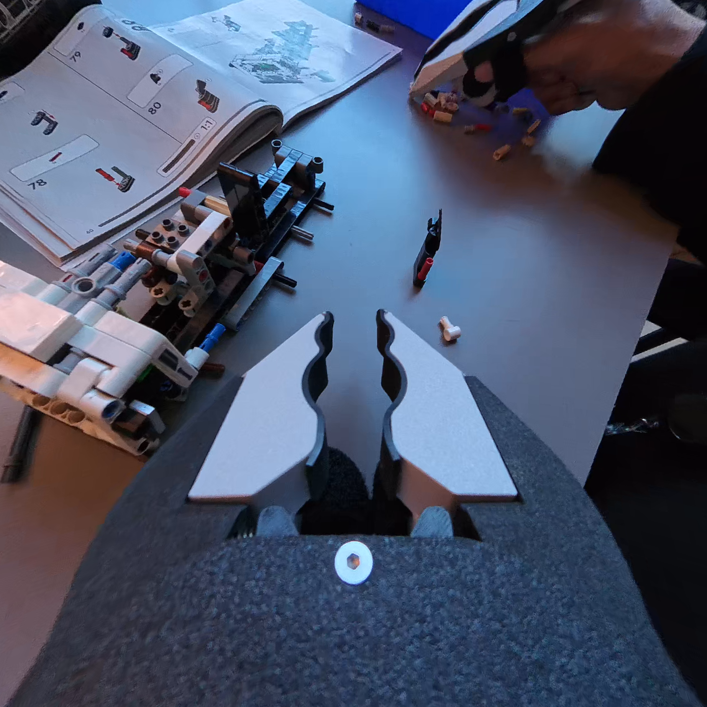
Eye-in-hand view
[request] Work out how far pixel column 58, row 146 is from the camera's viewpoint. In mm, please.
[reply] Looks like 217 mm.
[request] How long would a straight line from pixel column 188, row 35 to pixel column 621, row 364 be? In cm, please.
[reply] About 45.7 cm, straight-line.
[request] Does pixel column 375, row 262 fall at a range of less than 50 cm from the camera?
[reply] Yep.
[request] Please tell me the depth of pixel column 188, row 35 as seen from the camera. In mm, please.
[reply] 287 mm, roughly.
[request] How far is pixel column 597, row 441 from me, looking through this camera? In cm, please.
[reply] 17.5 cm from the camera.
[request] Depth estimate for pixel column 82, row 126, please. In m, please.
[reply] Close to 0.226 m.
